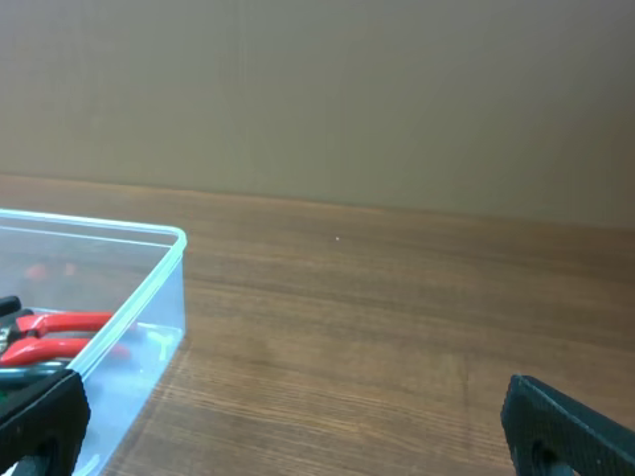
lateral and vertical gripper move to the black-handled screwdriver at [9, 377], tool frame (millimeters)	207 left; 149 down
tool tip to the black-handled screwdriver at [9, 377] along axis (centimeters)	16.3
